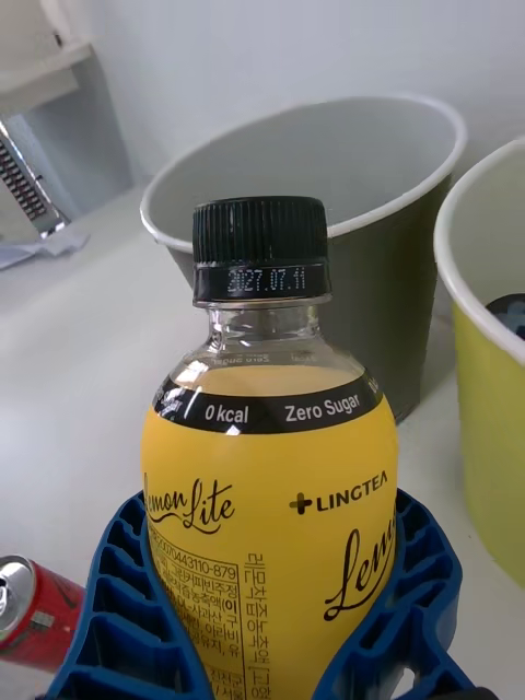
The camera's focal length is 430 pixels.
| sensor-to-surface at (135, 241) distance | 0.736 meters |
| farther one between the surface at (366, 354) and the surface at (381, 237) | The surface at (366, 354) |
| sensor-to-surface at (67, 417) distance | 0.487 meters |
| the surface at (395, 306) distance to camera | 0.268 meters |
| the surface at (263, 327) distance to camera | 0.102 meters |
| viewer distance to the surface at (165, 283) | 0.621 meters |
